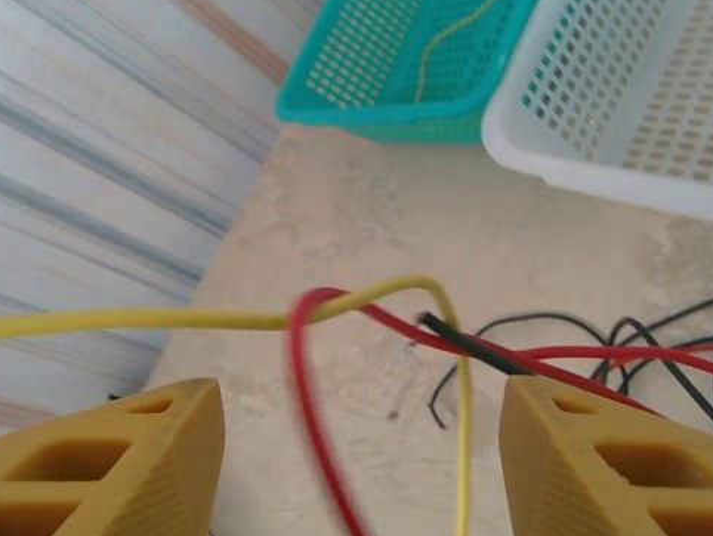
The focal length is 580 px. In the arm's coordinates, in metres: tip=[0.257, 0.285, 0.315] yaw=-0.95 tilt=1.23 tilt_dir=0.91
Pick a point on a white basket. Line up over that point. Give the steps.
White basket: at (669, 85)
Going straight down, the gripper lands: right of the image
Gap right in the image ≈ 0.053 m (as if seen from straight overhead; perspective puts the point's pixel left of the landing spot)
Gap up in the image ≈ 0.287 m
Image right, in the arm's axes = (cos(yaw), sin(yaw)) = (cos(-0.95), sin(-0.95)) = (0.582, -0.813)
Image up, in the arm's axes = (-sin(yaw), cos(yaw)) = (0.813, 0.582)
Move = gap right × image right + gap up × image up = 0.053 × (0.582, -0.813) + 0.287 × (0.813, 0.582) = (0.264, 0.124) m
Target = tip + move = (0.257, 0.285) + (0.264, 0.124) = (0.521, 0.409) m
Distance to move = √(0.264² + 0.124²) = 0.292 m
Lined up already (within 0.02 m)? 0.292 ≥ 0.02, so no
